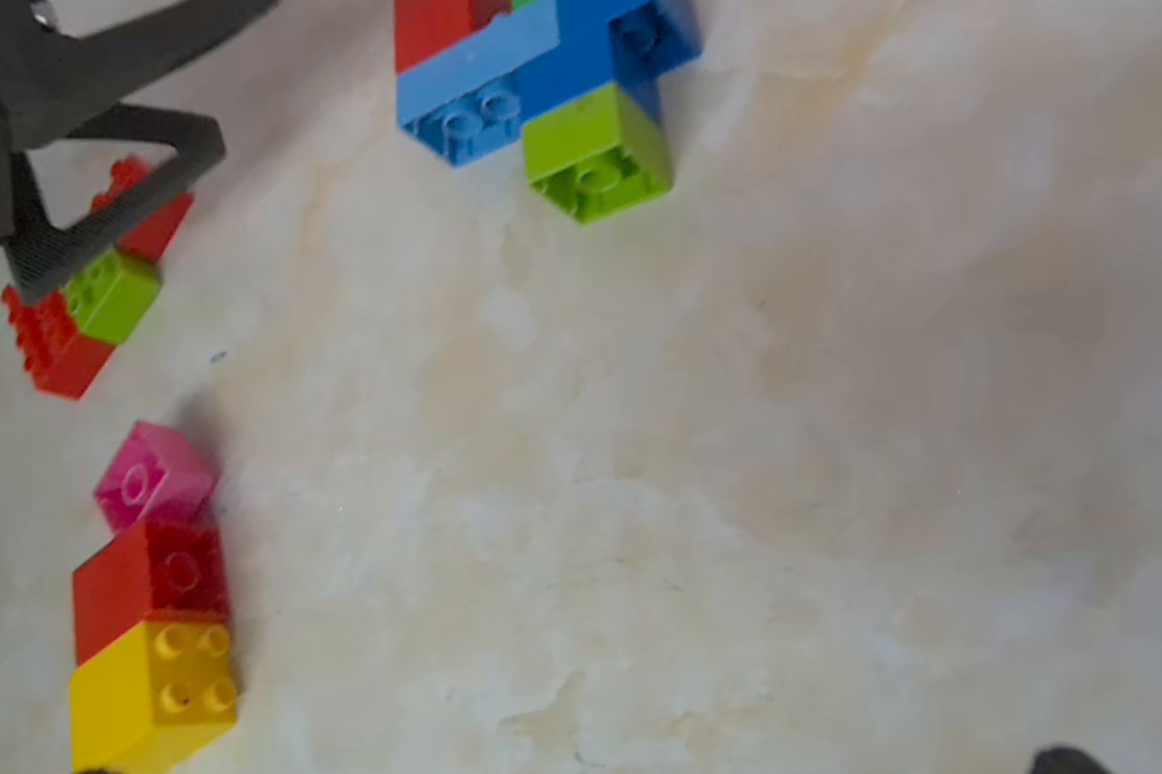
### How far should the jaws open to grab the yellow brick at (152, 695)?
~2.1 inches

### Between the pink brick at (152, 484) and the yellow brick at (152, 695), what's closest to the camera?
The yellow brick

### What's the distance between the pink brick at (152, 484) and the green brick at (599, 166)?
~7.9 inches

